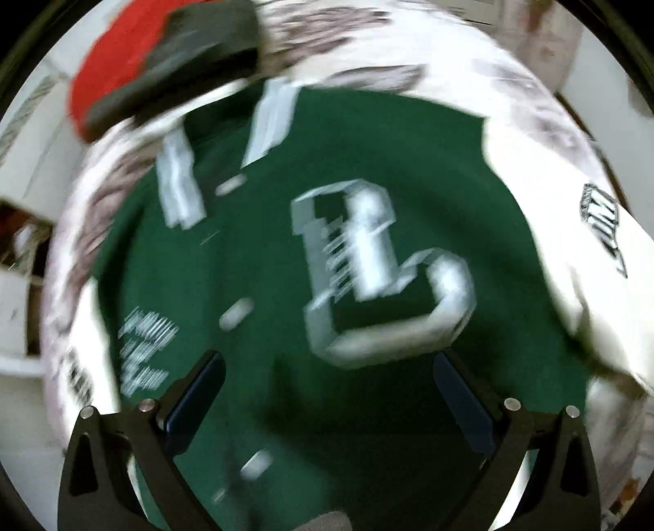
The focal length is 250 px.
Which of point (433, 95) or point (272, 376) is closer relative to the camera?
point (272, 376)

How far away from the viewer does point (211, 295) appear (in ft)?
0.691

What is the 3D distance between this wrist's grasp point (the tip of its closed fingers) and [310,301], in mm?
65

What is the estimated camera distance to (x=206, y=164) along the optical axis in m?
0.250

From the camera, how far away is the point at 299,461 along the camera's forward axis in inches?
6.19

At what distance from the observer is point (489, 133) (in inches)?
8.82

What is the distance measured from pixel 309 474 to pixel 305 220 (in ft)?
0.697

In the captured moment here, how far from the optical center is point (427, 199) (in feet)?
0.645

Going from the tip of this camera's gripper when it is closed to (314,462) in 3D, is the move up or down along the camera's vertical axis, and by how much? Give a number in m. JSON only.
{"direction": "down", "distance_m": 0.109}

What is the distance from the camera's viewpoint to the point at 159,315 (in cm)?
21.7

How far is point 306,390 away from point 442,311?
0.117m

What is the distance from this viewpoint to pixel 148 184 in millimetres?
250

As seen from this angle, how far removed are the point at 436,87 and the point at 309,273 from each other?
322 millimetres

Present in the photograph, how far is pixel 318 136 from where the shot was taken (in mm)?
227

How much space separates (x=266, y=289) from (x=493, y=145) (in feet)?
0.984

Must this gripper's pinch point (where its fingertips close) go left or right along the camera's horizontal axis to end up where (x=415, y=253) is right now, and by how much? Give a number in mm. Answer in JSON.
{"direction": "right", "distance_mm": 69}

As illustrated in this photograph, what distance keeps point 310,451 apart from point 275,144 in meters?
0.288

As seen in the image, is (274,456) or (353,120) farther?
(353,120)

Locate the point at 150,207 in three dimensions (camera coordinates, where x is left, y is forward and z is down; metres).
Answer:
(0.222, 0.249, -0.087)

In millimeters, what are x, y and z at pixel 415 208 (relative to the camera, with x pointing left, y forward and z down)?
(-75, 197, -57)

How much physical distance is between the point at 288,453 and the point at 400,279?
0.538 ft

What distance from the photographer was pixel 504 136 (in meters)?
0.218

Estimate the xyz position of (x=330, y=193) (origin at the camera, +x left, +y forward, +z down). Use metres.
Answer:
(-0.002, 0.214, -0.073)

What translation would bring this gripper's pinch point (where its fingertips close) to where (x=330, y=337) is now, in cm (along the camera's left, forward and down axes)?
(-0.3, 5.2, 1.1)
